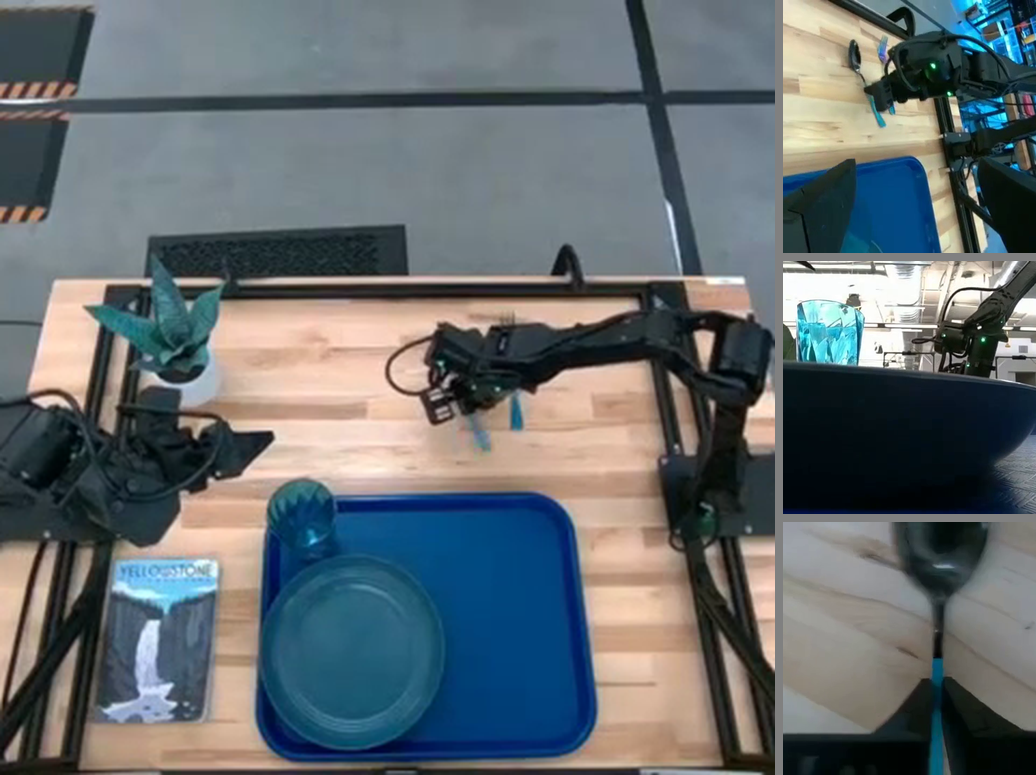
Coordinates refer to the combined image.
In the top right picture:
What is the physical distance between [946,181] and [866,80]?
398mm

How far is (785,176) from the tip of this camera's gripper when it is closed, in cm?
28.0

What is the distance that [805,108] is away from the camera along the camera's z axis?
0.39 m

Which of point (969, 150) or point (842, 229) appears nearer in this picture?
point (842, 229)

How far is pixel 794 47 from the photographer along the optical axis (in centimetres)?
39.4

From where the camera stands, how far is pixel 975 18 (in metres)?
4.33

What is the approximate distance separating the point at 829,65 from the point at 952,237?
1.879ft

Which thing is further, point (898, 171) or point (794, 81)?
point (898, 171)

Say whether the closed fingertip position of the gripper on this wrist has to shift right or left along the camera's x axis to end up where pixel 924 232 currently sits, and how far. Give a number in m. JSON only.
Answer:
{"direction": "right", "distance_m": 0.033}

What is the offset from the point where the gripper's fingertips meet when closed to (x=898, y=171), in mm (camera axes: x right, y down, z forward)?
(-30, 86, 432)

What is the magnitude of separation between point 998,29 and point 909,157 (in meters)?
4.36

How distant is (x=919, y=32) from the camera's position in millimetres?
2677

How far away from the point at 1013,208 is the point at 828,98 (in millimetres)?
406

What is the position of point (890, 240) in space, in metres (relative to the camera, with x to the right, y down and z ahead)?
(-0.041, 0.239, 0.470)

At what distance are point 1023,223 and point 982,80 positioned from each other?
13.21 inches

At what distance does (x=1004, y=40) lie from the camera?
13.563ft

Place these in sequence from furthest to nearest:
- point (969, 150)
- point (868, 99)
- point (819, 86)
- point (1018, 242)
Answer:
point (969, 150), point (868, 99), point (819, 86), point (1018, 242)

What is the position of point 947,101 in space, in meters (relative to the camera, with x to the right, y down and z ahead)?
(0.135, -0.089, 0.822)

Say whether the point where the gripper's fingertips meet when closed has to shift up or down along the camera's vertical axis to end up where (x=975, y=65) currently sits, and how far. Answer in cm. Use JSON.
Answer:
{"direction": "up", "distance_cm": 12.5}

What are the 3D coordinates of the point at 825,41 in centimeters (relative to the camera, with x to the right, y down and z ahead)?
(-17.2, -17.3, 45.5)

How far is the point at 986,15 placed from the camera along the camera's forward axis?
14.053 feet

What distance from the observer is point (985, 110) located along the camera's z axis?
303.8cm

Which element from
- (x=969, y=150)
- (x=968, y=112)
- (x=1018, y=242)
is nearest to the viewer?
(x=1018, y=242)

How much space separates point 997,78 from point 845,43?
32.6 centimetres

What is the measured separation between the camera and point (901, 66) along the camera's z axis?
15.99 inches

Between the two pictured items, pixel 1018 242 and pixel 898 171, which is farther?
pixel 898 171

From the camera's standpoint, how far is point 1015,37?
402.4cm
